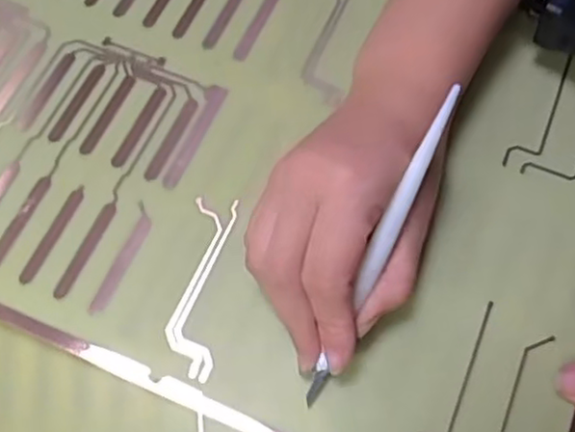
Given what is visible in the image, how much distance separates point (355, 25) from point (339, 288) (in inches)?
7.11

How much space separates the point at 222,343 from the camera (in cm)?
31.8

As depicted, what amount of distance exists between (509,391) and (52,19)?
31.4 centimetres

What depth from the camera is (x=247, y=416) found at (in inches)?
12.04

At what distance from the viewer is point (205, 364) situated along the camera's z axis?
313 mm

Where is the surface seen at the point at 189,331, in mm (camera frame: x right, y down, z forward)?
(-46, 53, 320)

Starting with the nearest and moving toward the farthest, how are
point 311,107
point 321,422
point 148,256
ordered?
1. point 321,422
2. point 148,256
3. point 311,107

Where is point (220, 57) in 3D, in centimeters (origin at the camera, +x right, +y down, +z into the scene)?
(-3.8, -8.8, 38.4)

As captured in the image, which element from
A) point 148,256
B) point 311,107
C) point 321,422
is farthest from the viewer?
point 311,107

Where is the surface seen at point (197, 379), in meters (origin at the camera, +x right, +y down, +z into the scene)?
(-0.040, 0.073, 0.311)

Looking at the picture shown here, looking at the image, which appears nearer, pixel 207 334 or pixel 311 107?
pixel 207 334

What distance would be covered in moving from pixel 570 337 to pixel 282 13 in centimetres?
23.2

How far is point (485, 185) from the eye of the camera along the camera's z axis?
13.83 inches

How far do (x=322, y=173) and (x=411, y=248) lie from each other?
2.24 inches

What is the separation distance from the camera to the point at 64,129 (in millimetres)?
367

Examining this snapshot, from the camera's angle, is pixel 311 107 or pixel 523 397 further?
pixel 311 107

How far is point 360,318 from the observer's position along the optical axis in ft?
0.98

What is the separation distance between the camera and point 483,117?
367mm

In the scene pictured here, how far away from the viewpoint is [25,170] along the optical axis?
1.170 feet

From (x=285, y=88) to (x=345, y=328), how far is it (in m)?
0.15

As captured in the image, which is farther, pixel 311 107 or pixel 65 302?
pixel 311 107

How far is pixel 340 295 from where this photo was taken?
28.0 centimetres

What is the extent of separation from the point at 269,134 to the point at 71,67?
0.385ft
